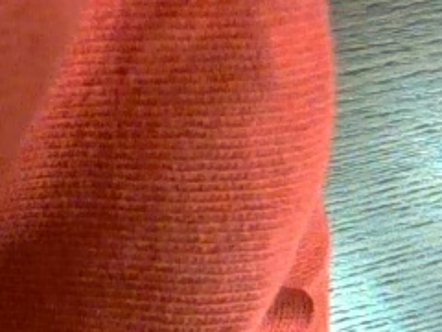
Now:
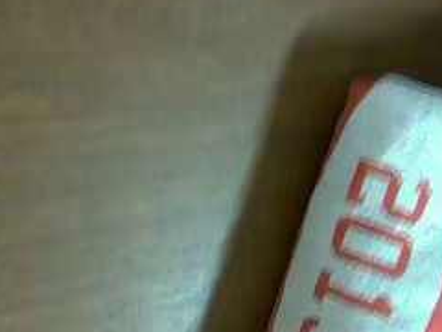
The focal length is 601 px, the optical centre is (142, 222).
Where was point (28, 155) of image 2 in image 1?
out of view
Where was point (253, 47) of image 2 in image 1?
out of view
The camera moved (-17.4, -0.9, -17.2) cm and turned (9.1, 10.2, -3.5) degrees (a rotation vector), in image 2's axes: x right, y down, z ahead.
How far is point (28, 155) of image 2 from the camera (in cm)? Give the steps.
Same point in image 1: out of view, so can't triangulate
Depth by eye ~ 20.0 cm
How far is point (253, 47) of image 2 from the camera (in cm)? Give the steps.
Same point in image 1: out of view, so can't triangulate
Depth by eye ~ 21.5 cm
